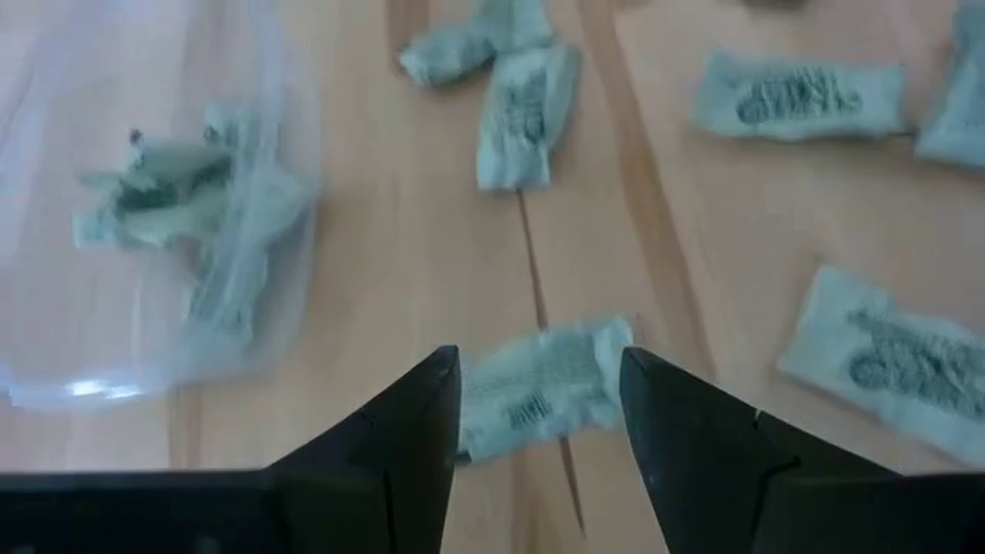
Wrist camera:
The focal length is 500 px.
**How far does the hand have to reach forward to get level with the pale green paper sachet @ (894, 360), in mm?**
13 mm

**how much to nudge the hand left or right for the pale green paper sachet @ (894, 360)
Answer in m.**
right by 0.090 m

